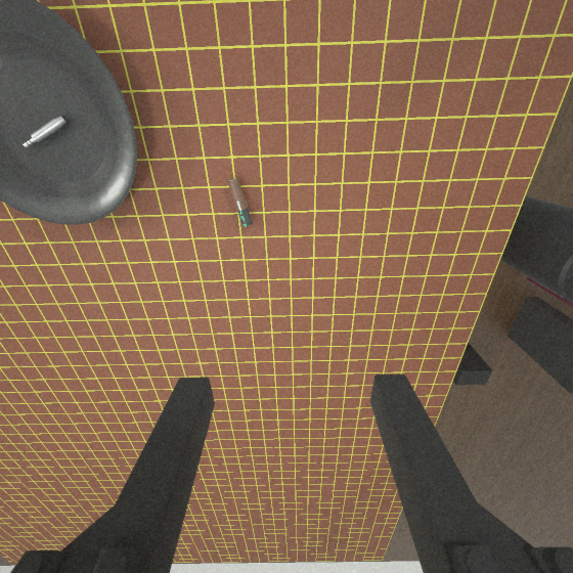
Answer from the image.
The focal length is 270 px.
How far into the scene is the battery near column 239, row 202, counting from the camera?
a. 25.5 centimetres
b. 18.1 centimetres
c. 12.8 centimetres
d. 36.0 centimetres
a. 25.5 centimetres
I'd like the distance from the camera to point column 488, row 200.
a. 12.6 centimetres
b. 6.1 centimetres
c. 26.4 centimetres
c. 26.4 centimetres
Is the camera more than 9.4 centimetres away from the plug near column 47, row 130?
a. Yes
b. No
a. Yes
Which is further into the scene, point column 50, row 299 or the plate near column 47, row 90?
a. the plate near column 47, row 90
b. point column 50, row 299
b. point column 50, row 299
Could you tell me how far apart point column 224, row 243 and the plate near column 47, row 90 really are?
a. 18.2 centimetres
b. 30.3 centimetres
a. 18.2 centimetres
